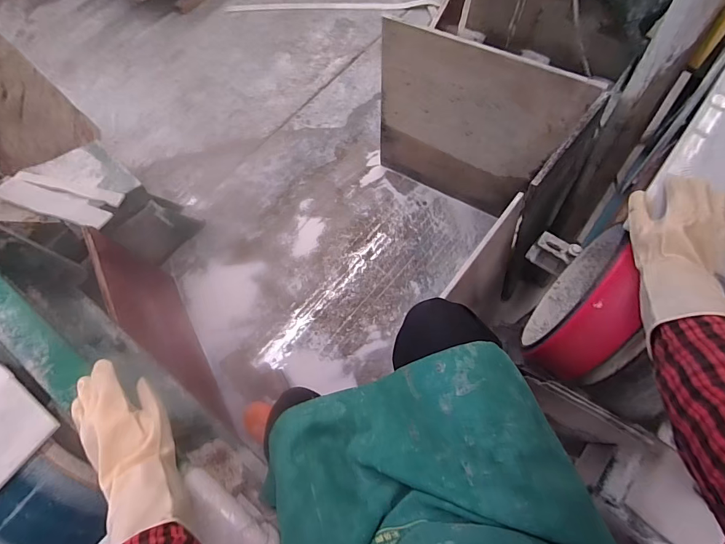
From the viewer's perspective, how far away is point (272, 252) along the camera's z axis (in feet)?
4.485

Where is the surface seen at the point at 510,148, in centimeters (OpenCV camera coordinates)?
(42.9, -35.7, 107.5)

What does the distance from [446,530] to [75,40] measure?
2.387 metres

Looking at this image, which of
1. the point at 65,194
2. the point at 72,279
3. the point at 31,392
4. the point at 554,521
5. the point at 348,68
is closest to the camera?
the point at 554,521

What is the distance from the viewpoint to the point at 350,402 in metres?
0.594

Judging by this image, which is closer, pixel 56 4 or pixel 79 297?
pixel 79 297

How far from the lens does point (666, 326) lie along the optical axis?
1.289ft

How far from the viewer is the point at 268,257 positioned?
1359 millimetres

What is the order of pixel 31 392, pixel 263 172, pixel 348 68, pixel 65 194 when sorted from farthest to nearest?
pixel 348 68 > pixel 263 172 > pixel 65 194 > pixel 31 392

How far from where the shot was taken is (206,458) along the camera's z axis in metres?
0.587

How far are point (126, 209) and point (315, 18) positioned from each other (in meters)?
1.294

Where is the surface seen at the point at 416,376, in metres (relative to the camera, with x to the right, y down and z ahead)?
(0.073, 0.141, 0.505)

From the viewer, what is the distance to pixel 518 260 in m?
1.150

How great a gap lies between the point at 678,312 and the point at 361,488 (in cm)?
44.7

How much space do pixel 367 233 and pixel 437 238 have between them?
25.9cm

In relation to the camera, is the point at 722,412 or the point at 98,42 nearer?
the point at 722,412

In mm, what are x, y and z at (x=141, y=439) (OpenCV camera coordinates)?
(-268, 202, 451)

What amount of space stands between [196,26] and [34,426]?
1.905 m

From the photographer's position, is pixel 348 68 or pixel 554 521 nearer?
pixel 554 521

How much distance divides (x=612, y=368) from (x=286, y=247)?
3.530ft

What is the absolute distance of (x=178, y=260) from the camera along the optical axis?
1.362m

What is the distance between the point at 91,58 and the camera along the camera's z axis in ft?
5.600

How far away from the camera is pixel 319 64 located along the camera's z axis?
1654 millimetres
